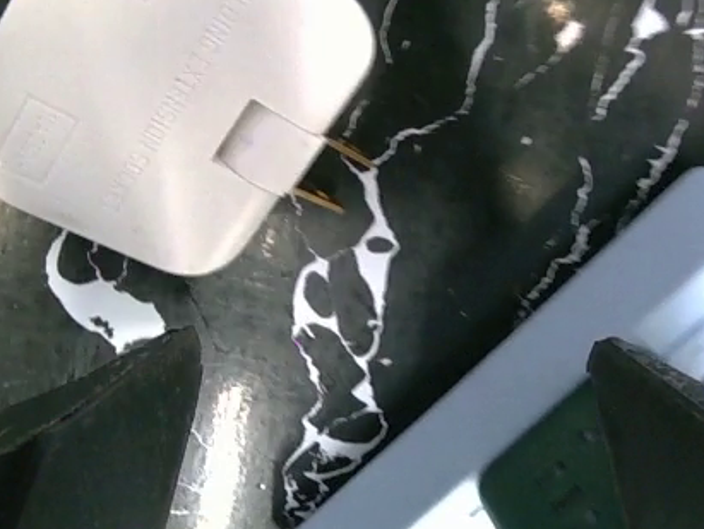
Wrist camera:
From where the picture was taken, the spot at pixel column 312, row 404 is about 18.7 centimeters away.
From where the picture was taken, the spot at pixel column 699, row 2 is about 15.0 centimeters away.
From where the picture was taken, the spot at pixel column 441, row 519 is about 17.6 centimeters away.
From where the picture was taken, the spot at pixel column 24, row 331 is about 15.5 centimeters away.
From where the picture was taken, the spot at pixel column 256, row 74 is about 12.0 centimeters away.
